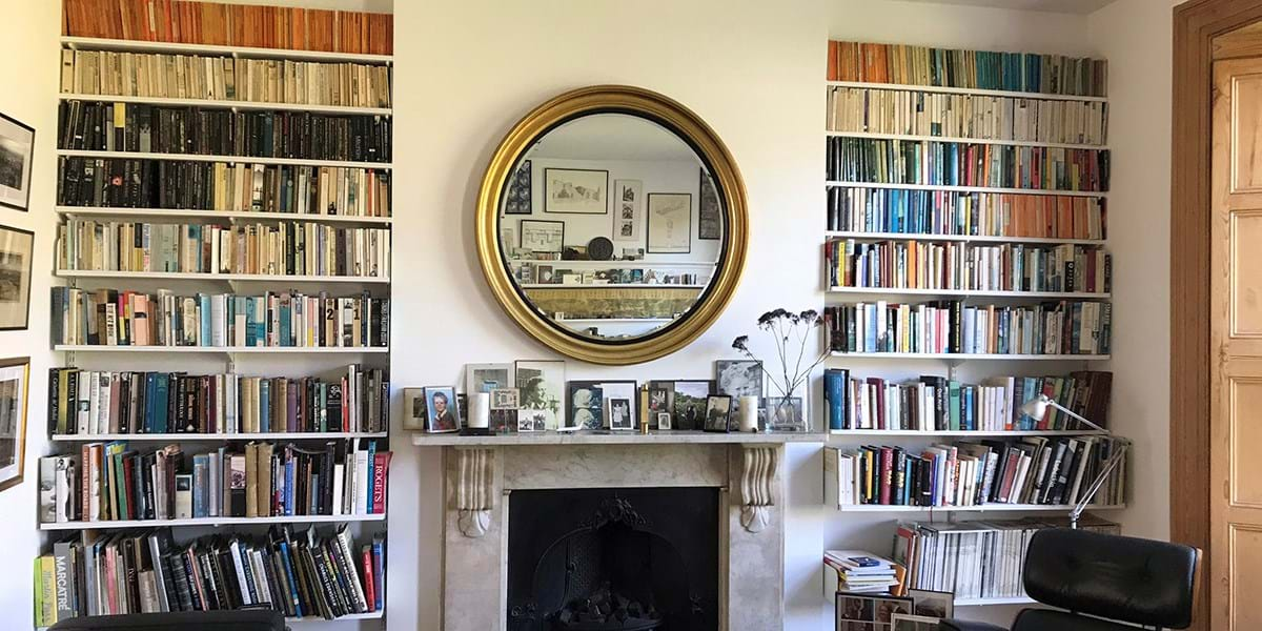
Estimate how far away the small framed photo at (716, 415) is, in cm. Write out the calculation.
Edges: (717, 395), (717, 432)
Actual size ≈ 15.6 cm
Apparent size = 432 - 395 = 37 px
Focal length ≈ 830 px
Distance from the camera = focal length * actual size / apparent size = 830 * 15.6 / 37 = 349.9 cm
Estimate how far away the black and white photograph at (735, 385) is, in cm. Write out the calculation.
Edges: (736, 359), (736, 411)
Actual size ≈ 22.3 cm
Apparent size = 411 - 359 = 52 px
Distance from the camera = focal length * actual size / apparent size = 830 * 22.3 / 52 = 355.9 cm
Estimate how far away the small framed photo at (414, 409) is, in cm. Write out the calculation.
Edges: (413, 386), (414, 431)
Actual size ≈ 18.2 cm
Apparent size = sqrt((414 - 413)^2 + (431 - 386)^2) = 45 px
Distance from the camera = focal length * actual size / apparent size = 830 * 18.2 / 45 = 335.7 cm
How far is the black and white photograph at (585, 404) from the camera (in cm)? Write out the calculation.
Edges: (586, 380), (586, 429)
Actual size ≈ 20.7 cm
Apparent size = 429 - 380 = 49 px
Distance from the camera = focal length * actual size / apparent size = 830 * 20.7 / 49 = 350.6 cm
